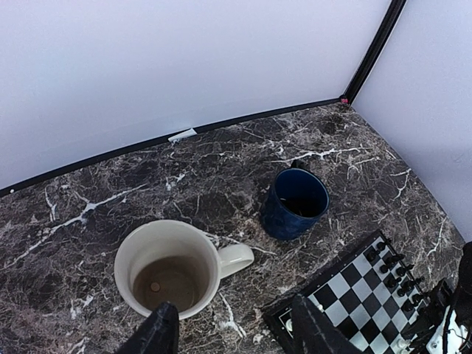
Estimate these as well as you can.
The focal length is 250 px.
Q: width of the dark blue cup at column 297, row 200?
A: That'd be about 113 mm.
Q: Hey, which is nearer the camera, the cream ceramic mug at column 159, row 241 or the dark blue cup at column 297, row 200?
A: Should be the cream ceramic mug.
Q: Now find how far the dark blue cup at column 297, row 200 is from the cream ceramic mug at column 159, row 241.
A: It's about 248 mm.
